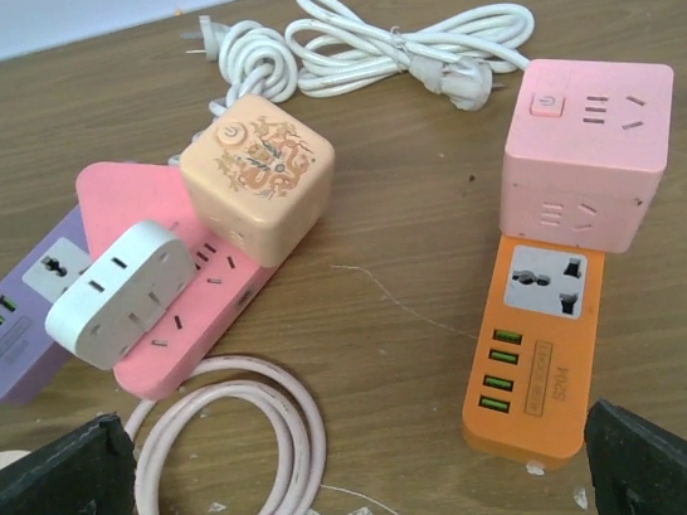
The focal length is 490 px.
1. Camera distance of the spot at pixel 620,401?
221 millimetres
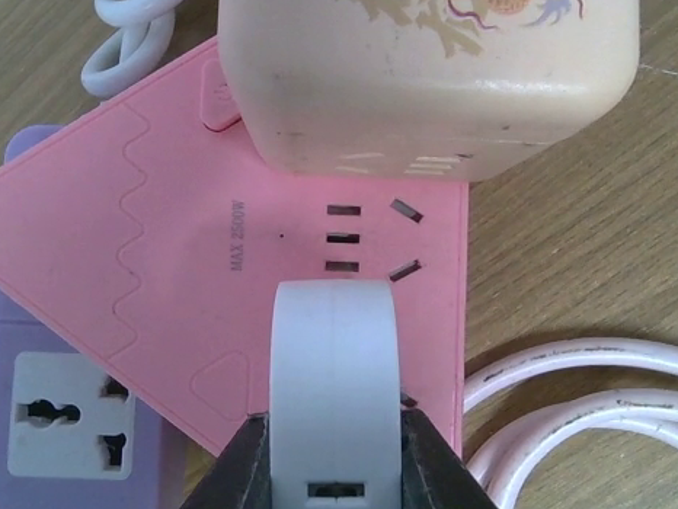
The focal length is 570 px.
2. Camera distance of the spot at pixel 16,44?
216 millimetres
